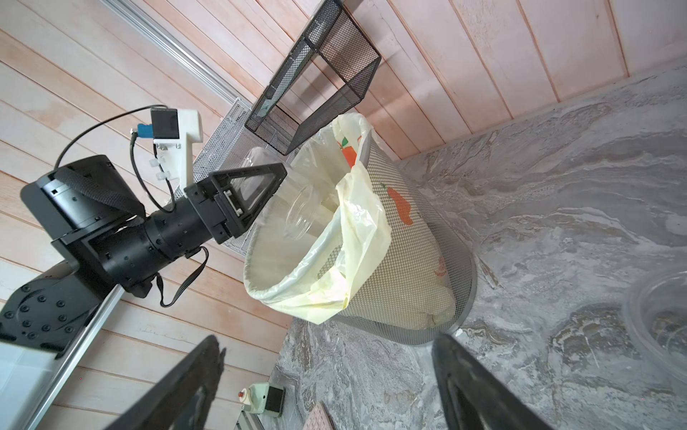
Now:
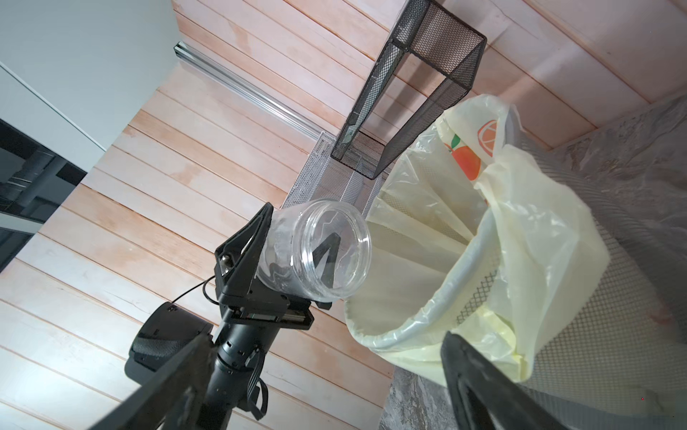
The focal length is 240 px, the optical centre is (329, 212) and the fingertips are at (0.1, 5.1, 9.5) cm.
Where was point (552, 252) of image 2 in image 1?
[366, 234]
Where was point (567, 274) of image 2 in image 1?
[370, 248]
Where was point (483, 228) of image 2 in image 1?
[335, 217]
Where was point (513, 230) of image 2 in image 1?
[349, 219]
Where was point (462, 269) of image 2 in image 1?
[320, 243]
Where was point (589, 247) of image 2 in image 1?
[383, 233]
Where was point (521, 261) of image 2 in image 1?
[352, 239]
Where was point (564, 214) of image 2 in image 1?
[373, 213]
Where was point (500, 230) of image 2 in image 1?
[342, 219]
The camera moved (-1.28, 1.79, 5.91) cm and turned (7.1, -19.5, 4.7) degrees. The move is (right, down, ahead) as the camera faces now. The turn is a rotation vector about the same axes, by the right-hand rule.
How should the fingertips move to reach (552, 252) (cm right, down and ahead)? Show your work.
In image 1: (366, 234)
Lens distortion: small
Corrected for the turn = (366, 234) rotated by (-7.1, 19.5, -4.7) degrees = (463, 262)
Shift in x = 463 - 552 = -89 px
Pixels from centre = 463 - 329 = 134 px
Depth = (focal length × move right - pixels from centre × move ahead) / shift = (240 × (-1.28) - 134 × 5.91) / (-89) = (-307.2 - 791.94) / (-89) = -1099.14 / (-89) = 12.3 cm
Right of the camera ≈ 11.5 cm
Down from the camera ≈ 1.9 cm
From the fingertips = (right, down, depth) - fingertips = (11.5, 1.9, 12.3) - (0.1, 5.1, 9.5) = (11.4, -3.2, 2.8) cm
Is that point where the fingertips would close? no
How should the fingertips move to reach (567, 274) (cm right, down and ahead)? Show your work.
In image 1: (370, 248)
Lens distortion: small
Corrected for the turn = (370, 248) rotated by (-7.1, 19.5, -4.7) degrees = (471, 279)
Shift in x = 471 - 567 = -96 px
Pixels from centre = 471 - 329 = 142 px
Depth = (focal length × move right - pixels from centre × move ahead) / shift = (240 × (-1.28) - 142 × 5.91) / (-96) = (-307.2 - 839.22) / (-96) = -1146.42 / (-96) = 11.9 cm
Right of the camera ≈ 11.9 cm
Down from the camera ≈ 2.9 cm
From the fingertips = (right, down, depth) - fingertips = (11.9, 2.9, 11.9) - (0.1, 5.1, 9.5) = (11.8, -2.2, 2.4) cm
Is that point where the fingertips would close? no
